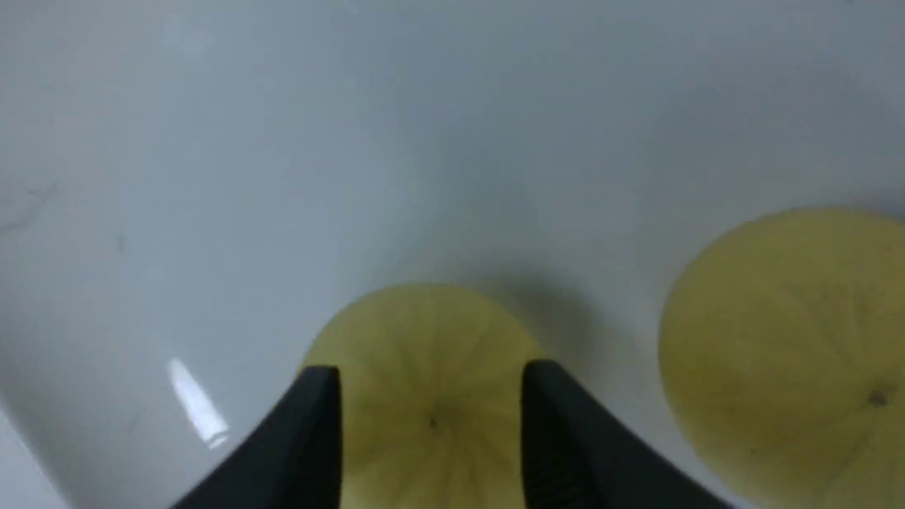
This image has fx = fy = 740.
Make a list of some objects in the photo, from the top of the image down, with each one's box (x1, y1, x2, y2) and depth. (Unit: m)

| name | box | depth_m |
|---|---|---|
| yellow round disc | [660, 209, 905, 509] | 0.122 |
| yellow round disc | [305, 285, 540, 509] | 0.132 |

